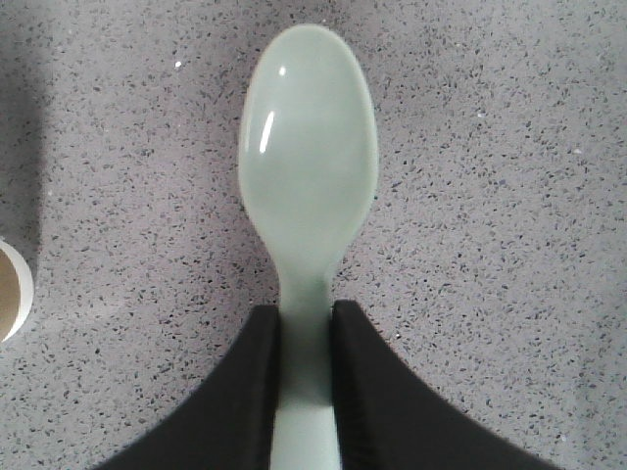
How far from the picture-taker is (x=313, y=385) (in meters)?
0.109

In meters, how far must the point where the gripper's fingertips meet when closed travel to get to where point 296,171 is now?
0.043

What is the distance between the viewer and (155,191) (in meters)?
0.251

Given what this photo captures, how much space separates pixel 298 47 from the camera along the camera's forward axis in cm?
13.9

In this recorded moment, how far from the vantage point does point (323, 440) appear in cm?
10.9

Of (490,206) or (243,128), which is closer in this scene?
(243,128)

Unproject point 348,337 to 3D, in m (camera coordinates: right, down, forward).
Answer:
(0.009, 0.025, 0.097)

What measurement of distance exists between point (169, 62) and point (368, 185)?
0.539 feet

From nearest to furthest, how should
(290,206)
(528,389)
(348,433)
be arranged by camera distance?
1. (348,433)
2. (290,206)
3. (528,389)

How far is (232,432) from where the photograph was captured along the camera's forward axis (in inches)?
2.65

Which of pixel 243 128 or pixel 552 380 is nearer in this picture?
pixel 243 128

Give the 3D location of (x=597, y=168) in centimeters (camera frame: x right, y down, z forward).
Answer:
(15.4, -2.4, 25.5)

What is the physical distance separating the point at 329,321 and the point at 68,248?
0.188 m

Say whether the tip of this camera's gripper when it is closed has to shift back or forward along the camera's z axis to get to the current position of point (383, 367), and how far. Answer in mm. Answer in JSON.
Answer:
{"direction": "back", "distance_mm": 34}

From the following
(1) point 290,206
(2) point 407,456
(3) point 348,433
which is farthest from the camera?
(1) point 290,206

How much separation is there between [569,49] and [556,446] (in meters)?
0.206

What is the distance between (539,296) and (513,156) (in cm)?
7.4

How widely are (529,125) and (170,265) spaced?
0.657ft

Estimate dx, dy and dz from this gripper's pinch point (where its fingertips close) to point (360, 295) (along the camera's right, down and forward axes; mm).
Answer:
(29, 12, 131)

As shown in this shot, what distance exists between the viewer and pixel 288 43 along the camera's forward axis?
0.140 metres

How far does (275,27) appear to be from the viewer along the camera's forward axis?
0.255m

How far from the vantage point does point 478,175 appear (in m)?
0.254

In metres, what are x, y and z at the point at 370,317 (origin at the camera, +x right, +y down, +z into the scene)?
(0.035, 0.054, 0.251)

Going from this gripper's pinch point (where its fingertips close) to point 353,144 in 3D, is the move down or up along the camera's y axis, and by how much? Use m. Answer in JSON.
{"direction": "up", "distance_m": 0.050}

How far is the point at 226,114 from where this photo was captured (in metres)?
0.252

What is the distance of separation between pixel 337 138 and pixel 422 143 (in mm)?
134

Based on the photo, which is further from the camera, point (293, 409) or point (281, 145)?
point (281, 145)
